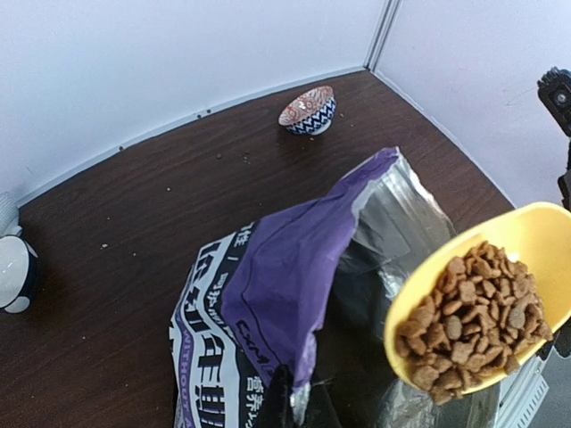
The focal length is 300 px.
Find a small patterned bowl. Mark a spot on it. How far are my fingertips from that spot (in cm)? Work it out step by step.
Where the fingertips would meet: at (296, 378), depth ≈ 9.3 cm
Small patterned bowl: at (308, 116), depth ≈ 49.0 cm
Forward = object depth − fingertip depth = 49.0 − 9.3 = 39.7 cm
Right of the fingertips ≈ 2.4 cm
Down from the fingertips ≈ -23.5 cm
Distance = √(forward² + right² + down²) = √(39.7² + 2.4² + (-23.5)²) = 46.2 cm
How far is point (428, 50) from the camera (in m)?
0.621
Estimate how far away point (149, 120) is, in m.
0.520
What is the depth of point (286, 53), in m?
0.599
